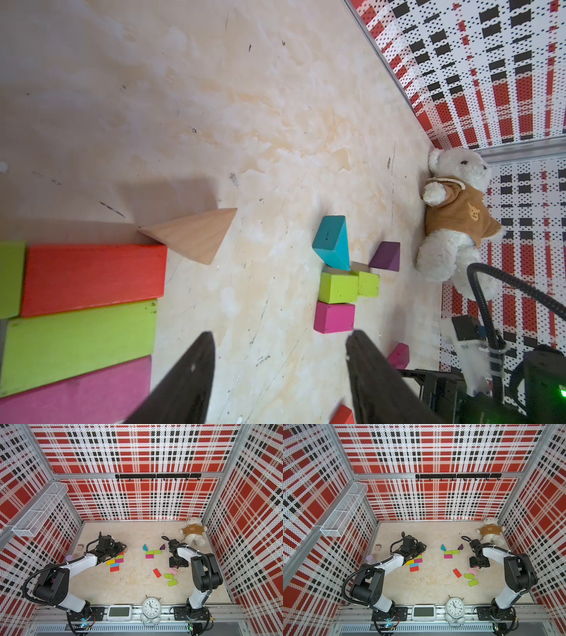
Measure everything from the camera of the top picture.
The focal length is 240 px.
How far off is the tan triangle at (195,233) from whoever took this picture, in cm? approx. 14.2 centimetres
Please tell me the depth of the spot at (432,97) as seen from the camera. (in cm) approx. 53.8 centimetres
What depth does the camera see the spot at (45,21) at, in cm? approx. 12.0 centimetres
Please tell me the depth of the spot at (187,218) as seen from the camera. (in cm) approx. 15.2 centimetres
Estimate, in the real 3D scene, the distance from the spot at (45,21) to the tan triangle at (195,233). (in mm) approx. 126 millimetres
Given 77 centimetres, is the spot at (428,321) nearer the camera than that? yes
